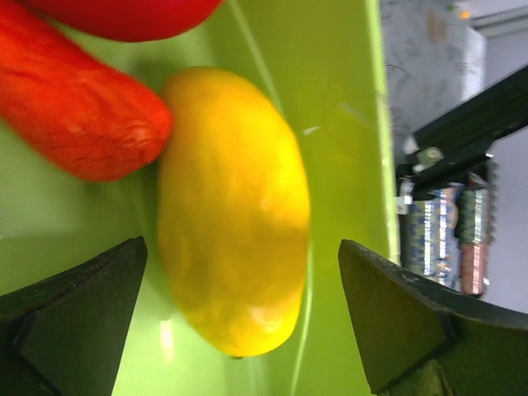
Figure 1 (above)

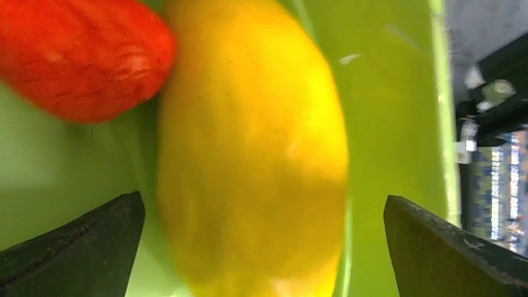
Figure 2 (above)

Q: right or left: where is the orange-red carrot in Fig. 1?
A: Left.
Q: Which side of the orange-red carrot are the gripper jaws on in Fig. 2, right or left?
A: Right.
